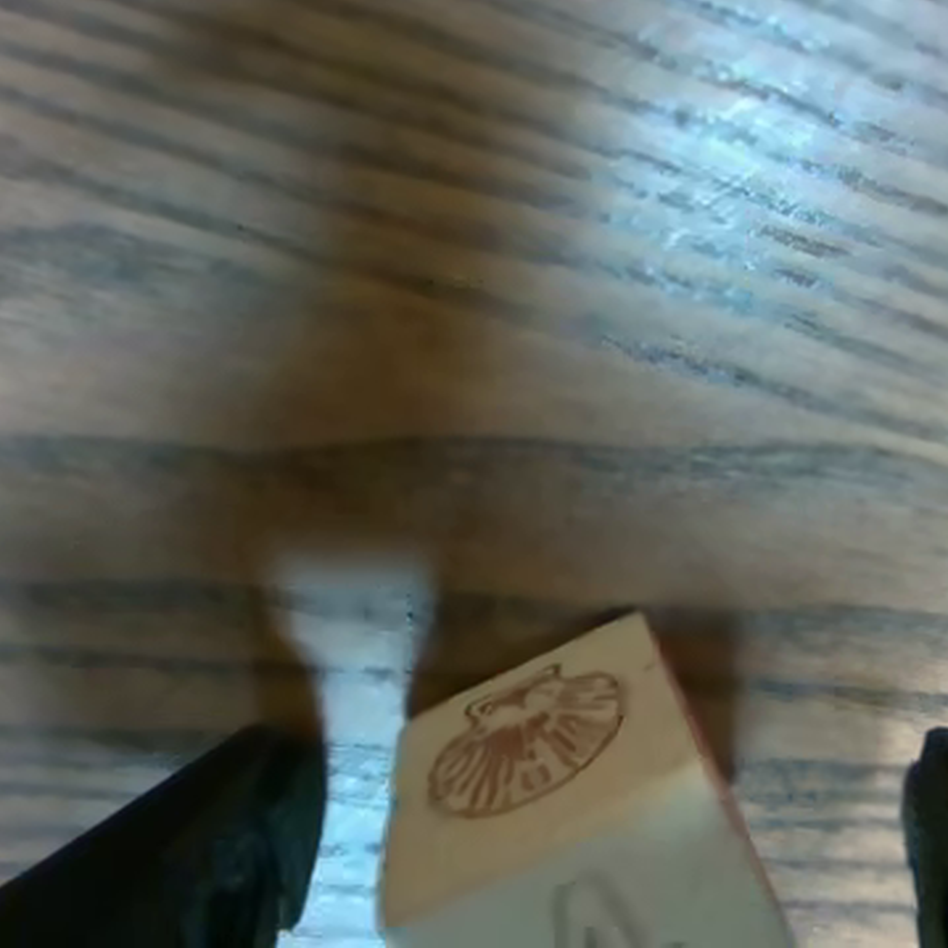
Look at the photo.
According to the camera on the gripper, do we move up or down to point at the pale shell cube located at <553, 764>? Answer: up
